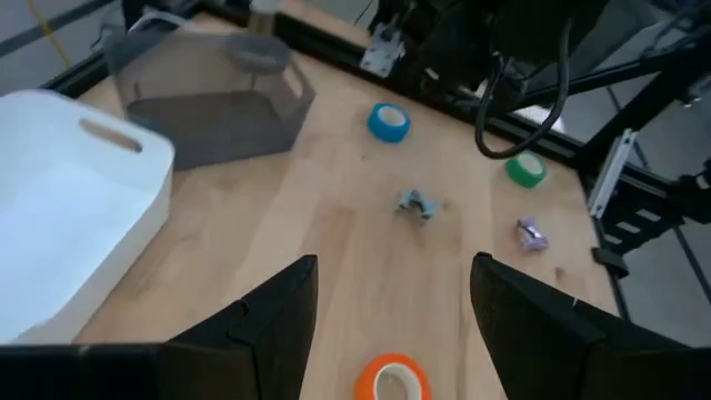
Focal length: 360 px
If the camera rolled a half turn around its lens axis, which side of the image would the grey bin at (216, 90) be on, left or right? Right
Lowering the maximum range of a depth filter until one of the orange tape roll at (396, 365) or the blue tape roll at (389, 120) is dropped, which goes first? The blue tape roll
